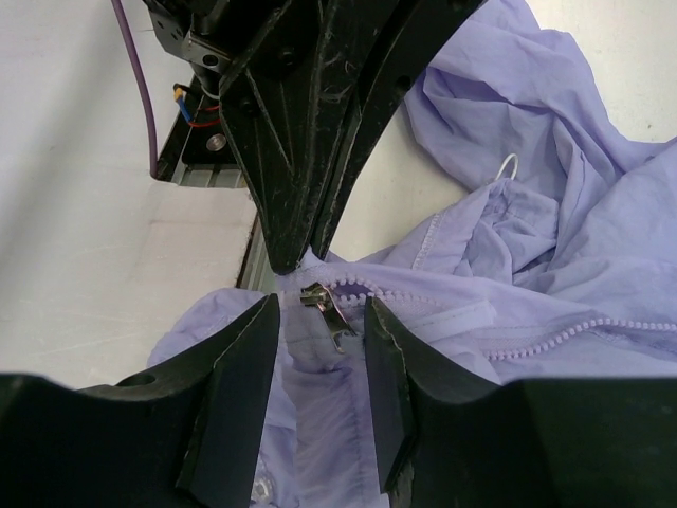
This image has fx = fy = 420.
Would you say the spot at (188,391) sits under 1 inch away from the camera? Nope
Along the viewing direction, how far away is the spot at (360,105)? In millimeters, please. Roughly 146 millimeters
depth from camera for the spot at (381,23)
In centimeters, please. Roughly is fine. Roughly 13 centimeters
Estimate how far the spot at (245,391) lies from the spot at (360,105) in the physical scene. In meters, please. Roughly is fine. Roughly 0.10 meters
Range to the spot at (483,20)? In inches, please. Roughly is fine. Roughly 13 inches
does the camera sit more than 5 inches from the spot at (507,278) Yep
